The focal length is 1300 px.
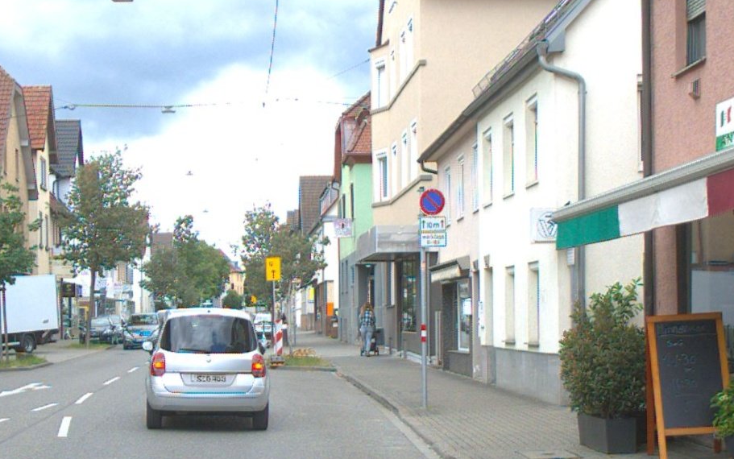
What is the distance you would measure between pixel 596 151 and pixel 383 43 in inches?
1027

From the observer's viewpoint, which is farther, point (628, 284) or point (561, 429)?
point (628, 284)

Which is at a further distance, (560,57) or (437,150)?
(437,150)

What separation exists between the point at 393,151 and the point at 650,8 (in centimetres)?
2759

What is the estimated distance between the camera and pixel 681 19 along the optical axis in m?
14.8

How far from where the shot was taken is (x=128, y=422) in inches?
701

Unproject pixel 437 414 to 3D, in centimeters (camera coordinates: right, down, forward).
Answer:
(104, 261, 1927)

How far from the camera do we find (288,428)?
1743cm

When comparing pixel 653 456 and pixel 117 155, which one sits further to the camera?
pixel 117 155

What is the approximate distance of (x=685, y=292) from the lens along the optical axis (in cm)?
1457

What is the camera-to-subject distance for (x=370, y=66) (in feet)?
146

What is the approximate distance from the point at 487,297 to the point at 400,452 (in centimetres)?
1139

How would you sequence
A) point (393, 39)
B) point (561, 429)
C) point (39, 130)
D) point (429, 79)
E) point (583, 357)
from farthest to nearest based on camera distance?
1. point (39, 130)
2. point (393, 39)
3. point (429, 79)
4. point (561, 429)
5. point (583, 357)

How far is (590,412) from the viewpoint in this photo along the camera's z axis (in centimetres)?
1408

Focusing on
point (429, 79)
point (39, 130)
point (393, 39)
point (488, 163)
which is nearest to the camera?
point (488, 163)

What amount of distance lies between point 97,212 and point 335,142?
1246 centimetres

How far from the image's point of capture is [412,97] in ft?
125

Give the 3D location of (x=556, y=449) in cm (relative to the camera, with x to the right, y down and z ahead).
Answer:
(201, 224, 1393)

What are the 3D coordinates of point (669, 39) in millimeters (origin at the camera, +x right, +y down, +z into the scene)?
(3401, -2027, 15097)

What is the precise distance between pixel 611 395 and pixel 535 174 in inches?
356

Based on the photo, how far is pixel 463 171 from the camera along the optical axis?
98.4 feet

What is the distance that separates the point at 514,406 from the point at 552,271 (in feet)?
6.96

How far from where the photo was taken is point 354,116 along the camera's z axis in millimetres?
61327
